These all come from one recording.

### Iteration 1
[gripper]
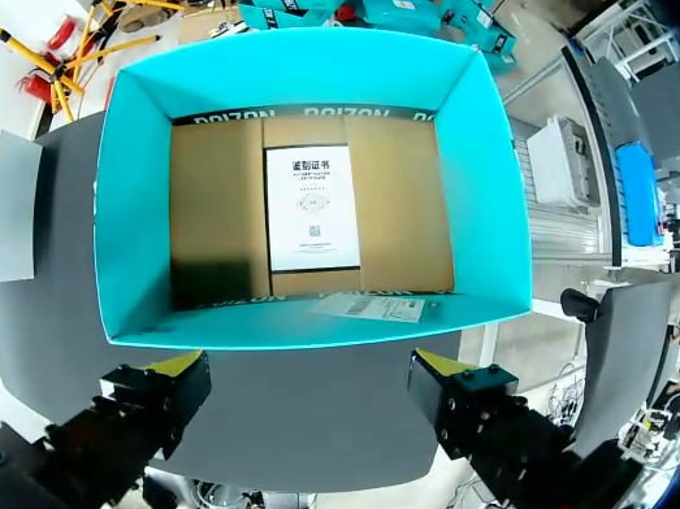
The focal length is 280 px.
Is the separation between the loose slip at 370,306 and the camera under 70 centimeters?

yes


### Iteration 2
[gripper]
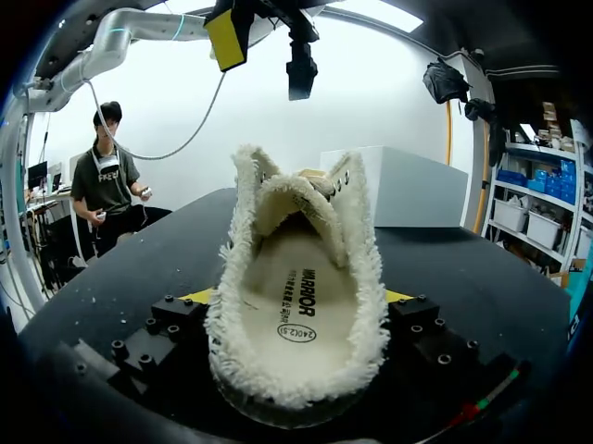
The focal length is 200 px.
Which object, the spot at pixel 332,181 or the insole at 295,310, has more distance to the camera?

the spot at pixel 332,181


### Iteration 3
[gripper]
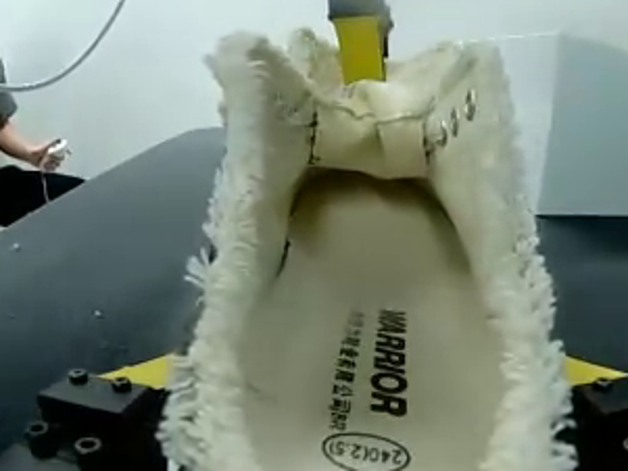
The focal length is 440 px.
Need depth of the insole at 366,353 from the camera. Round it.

12 centimeters

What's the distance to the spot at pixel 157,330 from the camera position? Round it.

16 centimeters


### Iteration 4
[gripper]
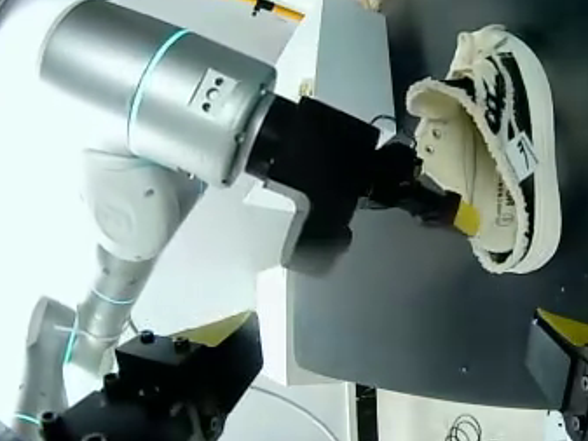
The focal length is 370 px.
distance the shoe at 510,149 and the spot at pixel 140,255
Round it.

31 centimeters

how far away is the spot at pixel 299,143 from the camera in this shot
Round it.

24 centimeters

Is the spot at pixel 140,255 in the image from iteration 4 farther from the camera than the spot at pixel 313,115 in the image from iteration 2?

no


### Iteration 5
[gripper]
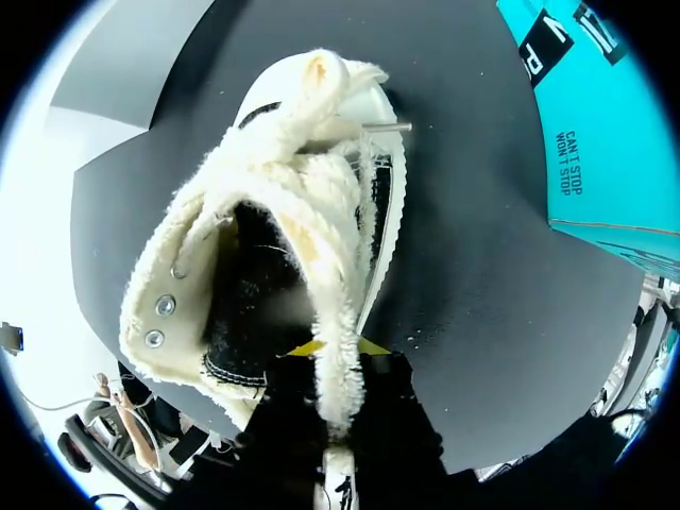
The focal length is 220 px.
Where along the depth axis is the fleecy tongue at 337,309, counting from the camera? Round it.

7 centimeters

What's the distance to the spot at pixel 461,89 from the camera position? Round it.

11 centimeters

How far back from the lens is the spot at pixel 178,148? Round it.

14 centimeters

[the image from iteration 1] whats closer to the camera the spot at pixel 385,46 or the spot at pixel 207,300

the spot at pixel 385,46

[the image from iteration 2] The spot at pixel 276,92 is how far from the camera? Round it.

128 centimeters

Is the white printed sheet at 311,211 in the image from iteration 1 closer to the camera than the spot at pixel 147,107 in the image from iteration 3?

yes

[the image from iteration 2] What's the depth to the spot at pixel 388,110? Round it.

128 centimeters

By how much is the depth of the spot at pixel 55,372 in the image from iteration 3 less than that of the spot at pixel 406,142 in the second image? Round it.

123 centimeters

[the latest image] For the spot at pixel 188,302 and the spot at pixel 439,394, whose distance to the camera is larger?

the spot at pixel 439,394

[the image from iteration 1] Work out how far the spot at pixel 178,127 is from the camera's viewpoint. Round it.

32 centimeters

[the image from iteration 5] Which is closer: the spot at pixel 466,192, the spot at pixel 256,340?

the spot at pixel 256,340

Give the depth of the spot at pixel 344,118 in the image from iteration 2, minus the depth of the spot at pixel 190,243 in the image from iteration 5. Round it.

127 centimeters

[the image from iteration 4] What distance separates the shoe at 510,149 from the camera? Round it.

25 centimeters

